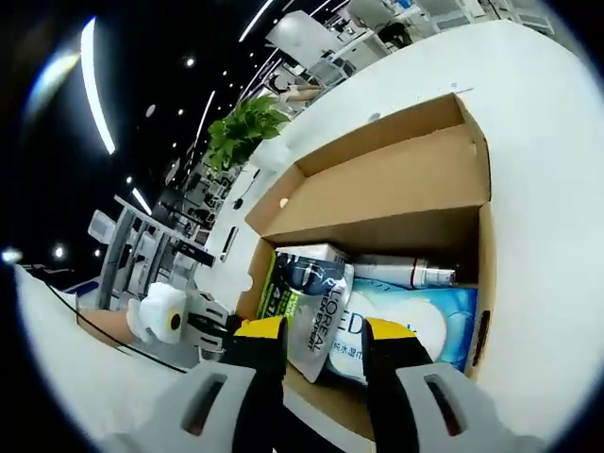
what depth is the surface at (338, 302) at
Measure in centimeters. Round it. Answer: Maybe 16 centimeters.
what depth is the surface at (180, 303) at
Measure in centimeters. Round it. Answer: Maybe 19 centimeters.
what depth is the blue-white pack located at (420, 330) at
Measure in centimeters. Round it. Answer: Maybe 10 centimeters.
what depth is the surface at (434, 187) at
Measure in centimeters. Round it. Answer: Maybe 12 centimeters.
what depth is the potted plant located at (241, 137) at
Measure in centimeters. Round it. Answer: Maybe 59 centimeters.
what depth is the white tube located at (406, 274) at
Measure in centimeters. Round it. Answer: Maybe 16 centimeters.
